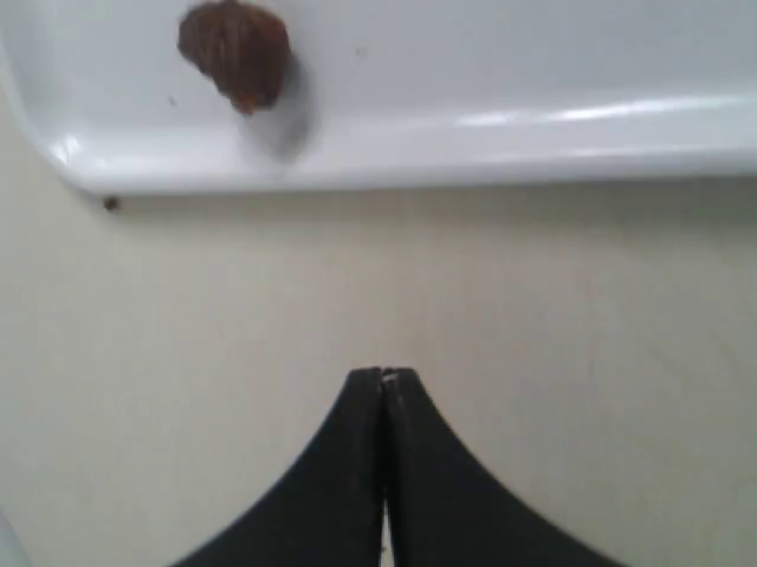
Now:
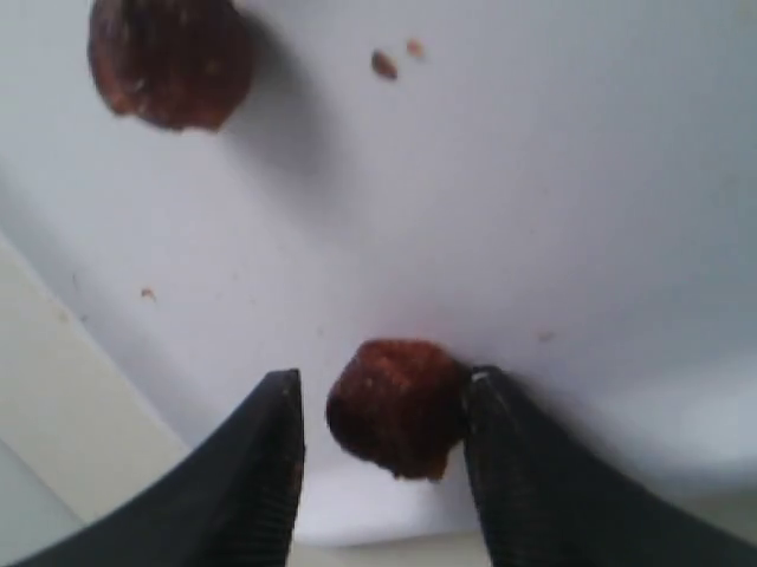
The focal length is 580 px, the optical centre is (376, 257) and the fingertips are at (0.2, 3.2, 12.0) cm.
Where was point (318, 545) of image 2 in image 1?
[64, 179]
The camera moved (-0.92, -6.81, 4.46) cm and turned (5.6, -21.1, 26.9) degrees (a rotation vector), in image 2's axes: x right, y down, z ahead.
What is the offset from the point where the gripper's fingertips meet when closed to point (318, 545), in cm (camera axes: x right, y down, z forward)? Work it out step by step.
Same point in image 1: (64, 179)
Lens distortion: small
Corrected for the turn = (64, 179) rotated by (-5.6, 21.1, -26.9) degrees = (307, 327)
Disparity in y = 327 − 545 = -218 px
Pixels from centre = 327 − 257 = 70 px
Depth = (focal length × move down − pixels from centre × move ahead) ÷ disparity = (580 × (-6.81) − 70 × 4.46) ÷ (-218) = (-3949.8 − 312.2) ÷ (-218) = -4262 ÷ (-218) = 19.6 cm
Right of the camera = (x − centre x) × depth ÷ focal length = (318 − 376) × 19.6 ÷ 580 = -2.0 cm
Down from the camera = (y − centre y) × depth ÷ focal length = (545 − 257) × 19.6 ÷ 580 = 9.7 cm
Offset = (right, down, depth) − fingertips = (-2.0, 9.7, 19.6) − (0.2, 3.2, 12.0) = (-2.2, 6.5, 7.6) cm
Between the fingers? no
